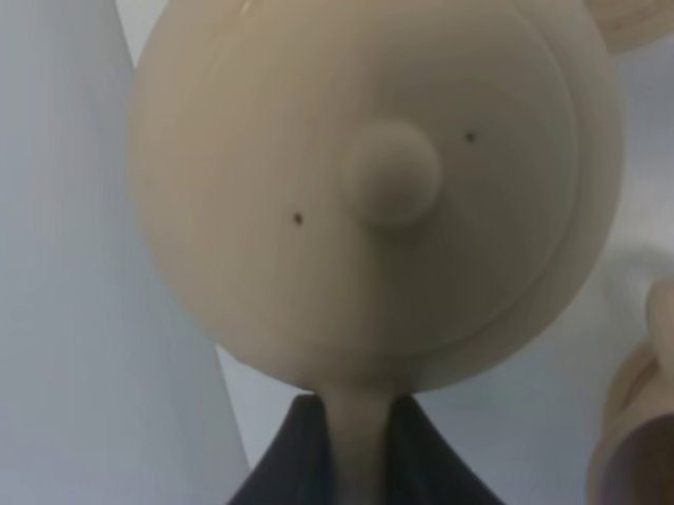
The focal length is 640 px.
How far away from the viewer does the point at (284, 258) sit?
1) 0.052 m 2) 0.099 m
2
How far from the camera would you say the point at (308, 268) is?
1) 0.047 m 2) 0.210 m 3) 0.099 m
3
At what distance from the camera does the point at (611, 398) appear?
1) 0.079 m 2) 0.173 m
2
What's the range from the camera to the point at (403, 219)?
1) 0.097 m 2) 0.199 m
1
Could you estimate how far the point at (585, 305) is from the camera?
1) 0.176 m 2) 0.104 m
1
What depth does the camera see the point at (256, 241) at?
1) 0.170 m 2) 0.099 m
2
How far does the point at (405, 447) lie from the point of view of this shot?
1) 0.098 m 2) 0.055 m
1
